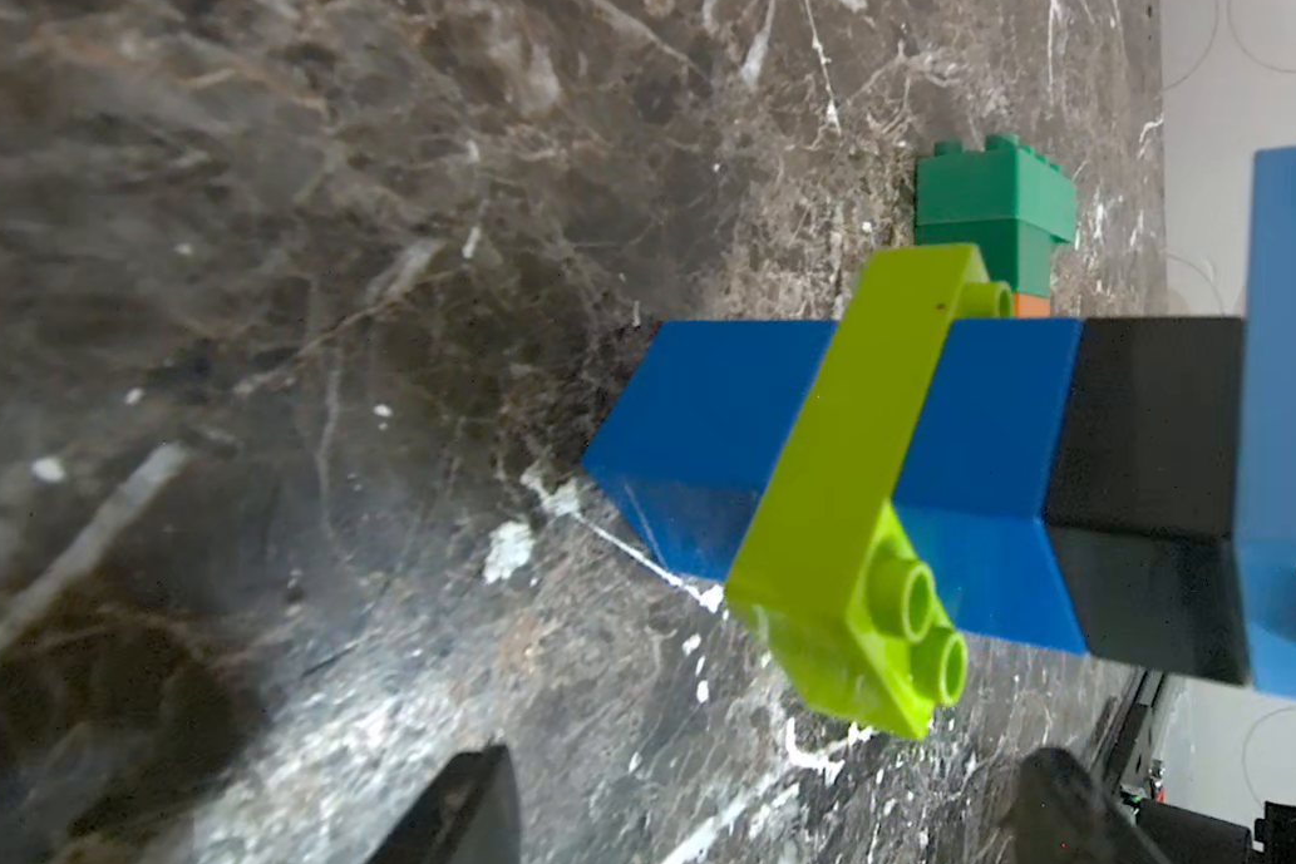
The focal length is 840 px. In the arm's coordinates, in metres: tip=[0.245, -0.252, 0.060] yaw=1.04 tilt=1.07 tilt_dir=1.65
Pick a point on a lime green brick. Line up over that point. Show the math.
Lime green brick: pixel (849, 477)
Spot straight below the gripper: (467, 696)
Gap right in the picture: about 0.023 m
Gap up in the picture: about 0.031 m
Picture right, in the arm's axes = (cos(yaw), sin(yaw)) = (cos(1.04), sin(1.04)) = (0.506, 0.862)
Picture up, in the arm's axes = (-sin(yaw), cos(yaw)) = (-0.862, 0.506)
Move = gap right * picture right + gap up * picture up = 0.023 * (0.506, 0.862) + 0.031 * (-0.862, 0.506) = (-0.015, 0.036) m
Goal = tip + move = (0.245, -0.252) + (-0.015, 0.036) = (0.230, -0.216) m
Length of the move = sqrt((-0.015)^2 + 0.036^2) = 0.039 m
Already lined up (within 0.02 m)? 0.039 >= 0.02, so no
